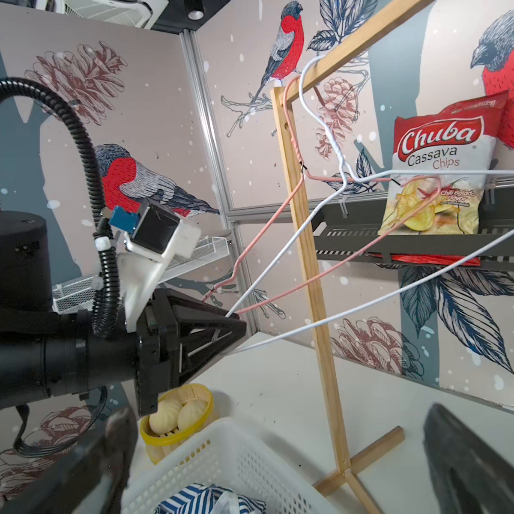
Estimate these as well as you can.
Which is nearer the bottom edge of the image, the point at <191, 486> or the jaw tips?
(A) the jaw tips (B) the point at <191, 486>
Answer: B
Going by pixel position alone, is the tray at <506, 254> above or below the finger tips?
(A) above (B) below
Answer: A
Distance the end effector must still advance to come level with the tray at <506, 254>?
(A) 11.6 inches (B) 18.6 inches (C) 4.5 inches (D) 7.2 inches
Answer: A
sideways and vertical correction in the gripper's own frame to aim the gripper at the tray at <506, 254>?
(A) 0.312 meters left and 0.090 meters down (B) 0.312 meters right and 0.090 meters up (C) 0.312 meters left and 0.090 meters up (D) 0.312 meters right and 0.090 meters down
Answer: D
